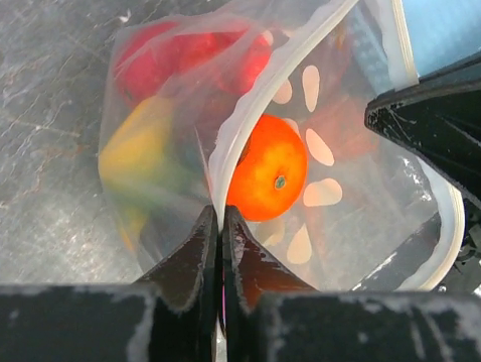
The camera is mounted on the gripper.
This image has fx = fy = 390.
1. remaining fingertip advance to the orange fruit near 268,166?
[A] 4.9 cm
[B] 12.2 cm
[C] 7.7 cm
[C] 7.7 cm
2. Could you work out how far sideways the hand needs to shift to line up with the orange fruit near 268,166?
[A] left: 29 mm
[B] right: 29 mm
[B] right: 29 mm
